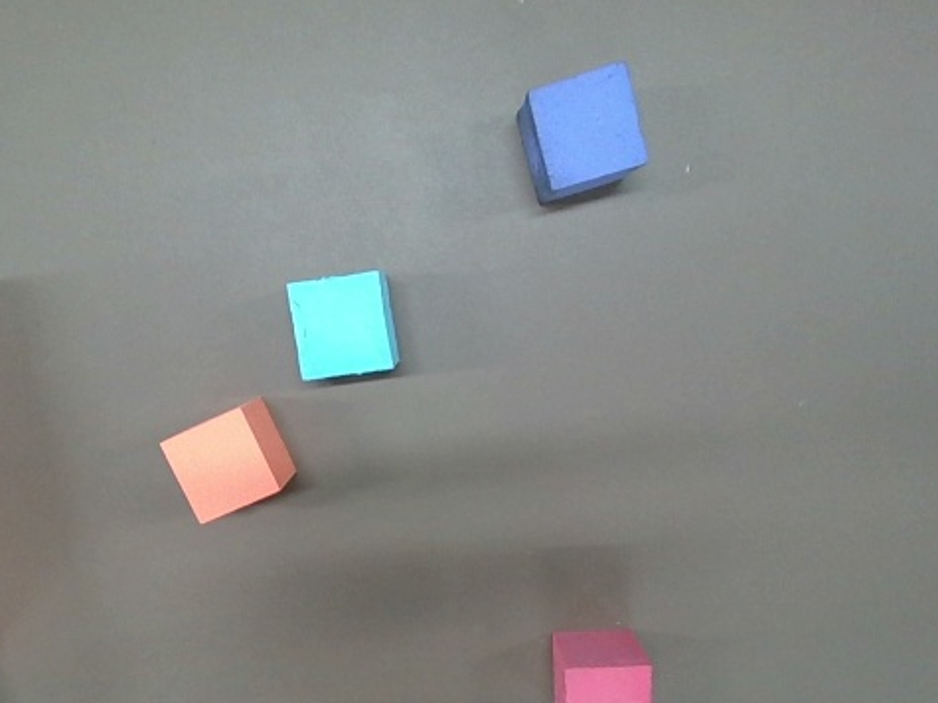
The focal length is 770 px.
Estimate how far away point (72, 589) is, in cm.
58.0
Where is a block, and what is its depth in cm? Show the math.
Position in the image: (230, 461)
Edge pixels: (181, 485), (281, 438)
Size in the image = √((281 − 181)² + (485 − 438)²) = 110 px
Real size ≈ 7.4 cm
Distance = focal length × real size ÷ size in the image = 770 × 7.4 ÷ 110 = 51.8 cm
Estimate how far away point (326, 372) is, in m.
0.474
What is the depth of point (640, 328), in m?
0.523
